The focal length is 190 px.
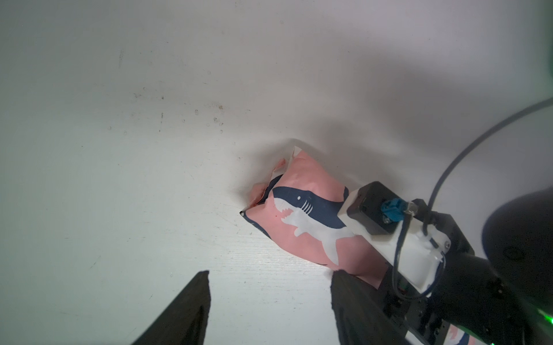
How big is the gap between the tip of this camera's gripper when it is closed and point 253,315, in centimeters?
20.2

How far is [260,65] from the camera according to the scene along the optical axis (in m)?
0.232

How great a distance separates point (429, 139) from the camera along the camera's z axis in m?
0.296

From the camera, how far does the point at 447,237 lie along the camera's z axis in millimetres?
170

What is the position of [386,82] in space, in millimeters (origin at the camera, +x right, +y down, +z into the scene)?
(158, -117, 272)

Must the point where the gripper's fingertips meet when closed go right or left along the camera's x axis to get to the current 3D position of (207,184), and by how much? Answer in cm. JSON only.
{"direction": "left", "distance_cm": 7.8}

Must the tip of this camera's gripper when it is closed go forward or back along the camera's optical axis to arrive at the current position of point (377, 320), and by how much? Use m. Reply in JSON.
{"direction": "back", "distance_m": 0.032}

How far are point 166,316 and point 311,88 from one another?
247 millimetres

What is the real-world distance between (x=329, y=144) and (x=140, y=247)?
0.833 ft

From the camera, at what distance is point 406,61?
278mm

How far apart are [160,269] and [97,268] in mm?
63

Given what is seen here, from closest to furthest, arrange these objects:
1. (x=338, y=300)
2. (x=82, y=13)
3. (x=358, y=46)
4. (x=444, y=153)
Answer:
(x=338, y=300), (x=82, y=13), (x=358, y=46), (x=444, y=153)

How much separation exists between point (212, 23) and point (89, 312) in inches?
12.90

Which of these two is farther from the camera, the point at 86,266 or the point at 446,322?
the point at 86,266

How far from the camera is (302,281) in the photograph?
0.263 m

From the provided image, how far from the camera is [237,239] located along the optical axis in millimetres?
239

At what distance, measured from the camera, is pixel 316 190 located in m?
0.208

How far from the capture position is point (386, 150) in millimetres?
280

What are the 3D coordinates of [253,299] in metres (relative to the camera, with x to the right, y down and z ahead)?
(-0.027, 0.157, 0.249)

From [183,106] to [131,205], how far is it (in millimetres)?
116

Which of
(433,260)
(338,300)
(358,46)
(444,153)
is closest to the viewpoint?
(338,300)

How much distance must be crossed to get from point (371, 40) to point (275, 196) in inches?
9.42

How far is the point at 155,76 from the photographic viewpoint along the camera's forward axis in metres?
0.209

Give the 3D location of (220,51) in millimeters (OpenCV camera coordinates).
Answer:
(-61, -127, 222)

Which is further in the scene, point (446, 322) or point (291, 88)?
point (291, 88)

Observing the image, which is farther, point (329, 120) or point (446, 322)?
point (329, 120)

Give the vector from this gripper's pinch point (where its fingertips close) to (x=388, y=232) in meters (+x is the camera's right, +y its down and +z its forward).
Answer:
(0.095, -0.002, 0.066)
